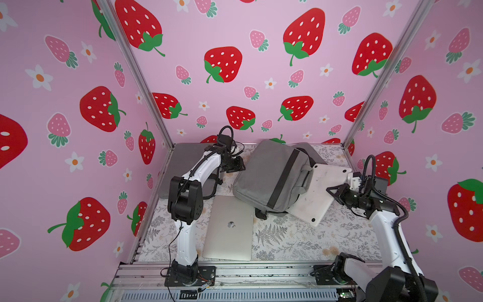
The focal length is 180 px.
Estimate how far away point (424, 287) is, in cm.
38.1
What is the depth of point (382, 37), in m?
0.805
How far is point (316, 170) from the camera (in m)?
0.955
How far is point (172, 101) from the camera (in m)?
1.027
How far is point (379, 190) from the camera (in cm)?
61.3
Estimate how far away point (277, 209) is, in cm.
87.3
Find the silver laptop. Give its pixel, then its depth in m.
(229, 234), 0.872 m
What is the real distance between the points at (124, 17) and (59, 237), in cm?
82.1
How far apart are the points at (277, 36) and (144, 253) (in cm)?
112.3
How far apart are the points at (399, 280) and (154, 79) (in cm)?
117.9
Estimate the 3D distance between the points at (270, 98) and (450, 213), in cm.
86.7
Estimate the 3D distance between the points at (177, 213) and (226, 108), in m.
0.694
